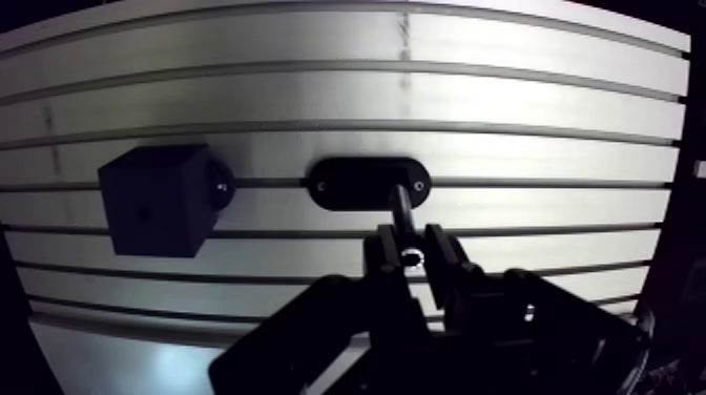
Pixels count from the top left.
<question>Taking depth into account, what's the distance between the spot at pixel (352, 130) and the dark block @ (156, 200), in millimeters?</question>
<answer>167 mm</answer>
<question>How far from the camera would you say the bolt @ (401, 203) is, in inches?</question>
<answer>7.7 in</answer>
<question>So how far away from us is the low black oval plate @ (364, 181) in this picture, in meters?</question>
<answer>0.335 m</answer>
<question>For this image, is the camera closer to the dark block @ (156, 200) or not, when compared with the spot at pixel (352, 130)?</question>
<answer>yes</answer>
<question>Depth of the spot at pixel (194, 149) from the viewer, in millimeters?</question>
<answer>313 mm</answer>
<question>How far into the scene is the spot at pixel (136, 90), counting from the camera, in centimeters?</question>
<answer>31.6 cm</answer>
